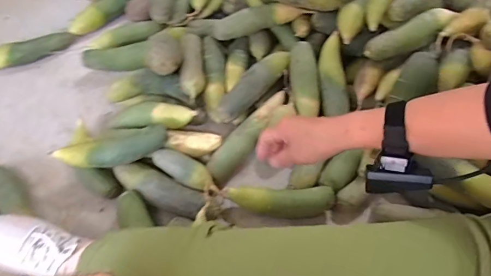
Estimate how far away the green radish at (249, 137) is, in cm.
78.5
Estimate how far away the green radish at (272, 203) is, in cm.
73.5
